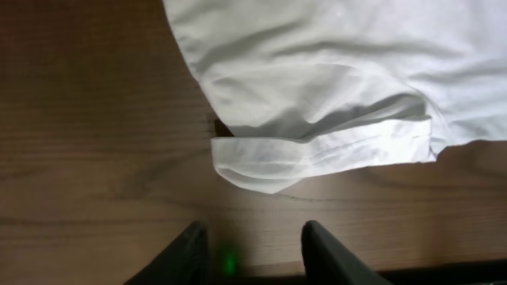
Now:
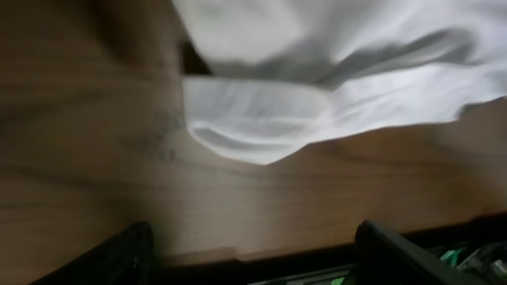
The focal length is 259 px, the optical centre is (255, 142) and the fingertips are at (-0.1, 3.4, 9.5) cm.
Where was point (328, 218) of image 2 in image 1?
[382, 239]
